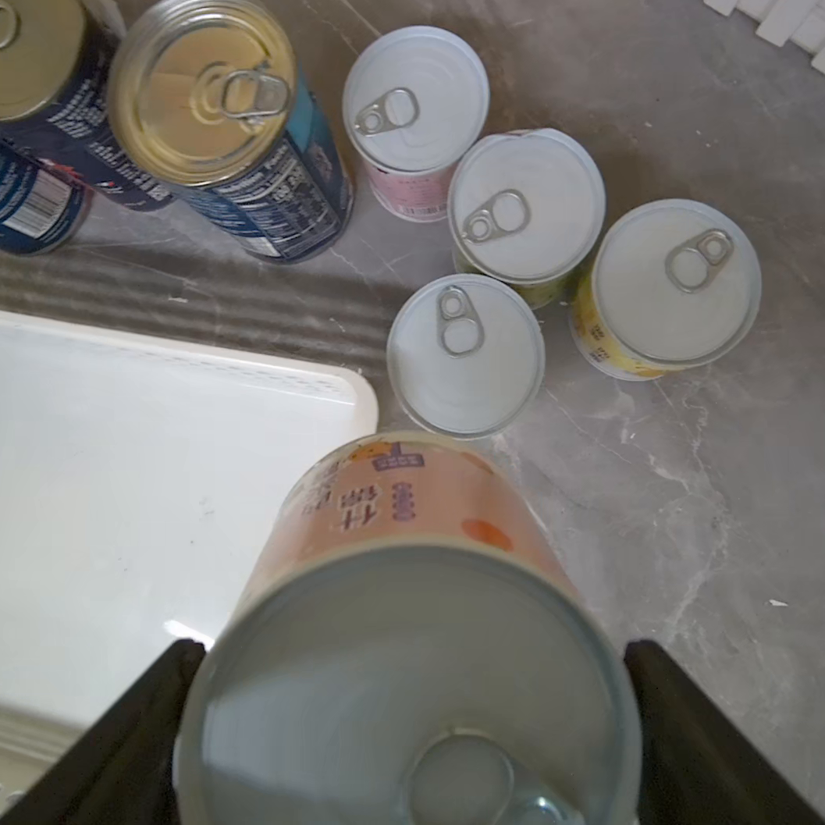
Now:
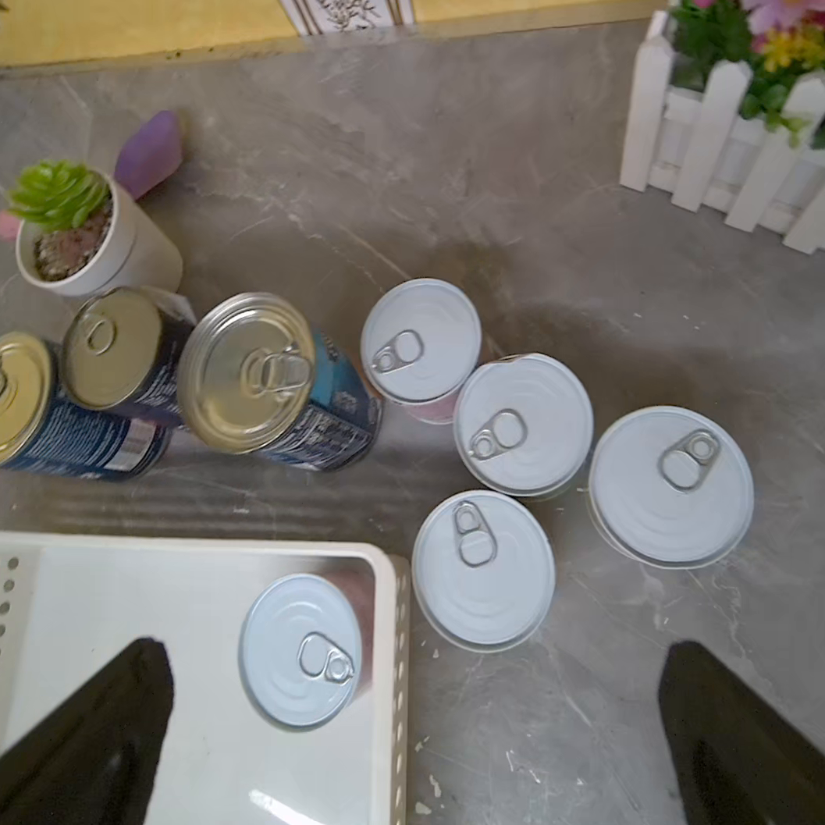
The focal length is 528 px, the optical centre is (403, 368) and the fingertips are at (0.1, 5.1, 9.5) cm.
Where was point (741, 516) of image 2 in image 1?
[742, 319]
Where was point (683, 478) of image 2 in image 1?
[690, 277]
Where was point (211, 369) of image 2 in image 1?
[157, 76]
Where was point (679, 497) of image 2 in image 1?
[682, 297]
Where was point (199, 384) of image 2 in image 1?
[138, 91]
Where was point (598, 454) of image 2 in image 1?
[605, 244]
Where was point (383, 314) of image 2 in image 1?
[372, 65]
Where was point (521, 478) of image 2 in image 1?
[517, 266]
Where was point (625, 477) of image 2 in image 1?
[630, 271]
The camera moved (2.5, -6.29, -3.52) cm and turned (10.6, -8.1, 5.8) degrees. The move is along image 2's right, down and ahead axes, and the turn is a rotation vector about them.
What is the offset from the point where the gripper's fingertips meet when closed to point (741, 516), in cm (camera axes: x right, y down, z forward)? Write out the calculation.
In image 1: (742, 319)
Lens distortion: small, but non-square pixels can throw off triangulation
Depth by eye ≈ 25.6 cm
Right of the camera ≈ 16.4 cm
Down from the camera ≈ 6.7 cm
From the fingertips = (right, down, depth) − fingertips = (16.4, 6.7, 25.6) − (0.1, 5.1, 9.5) = (16.3, 1.6, 16.1) cm
Is that point where the fingertips would close? no
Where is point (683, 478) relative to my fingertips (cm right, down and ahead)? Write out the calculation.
In image 1: (690, 277)
Lens distortion: small, but non-square pixels can throw off triangulation
Depth by eye ≈ 26.8 cm
Right of the camera ≈ 14.2 cm
Down from the camera ≈ 5.2 cm
From the fingertips = (right, down, depth) − fingertips = (14.2, 5.2, 26.8) − (0.1, 5.1, 9.5) = (14.1, 0.1, 17.3) cm
Is that point where the fingertips would close? no
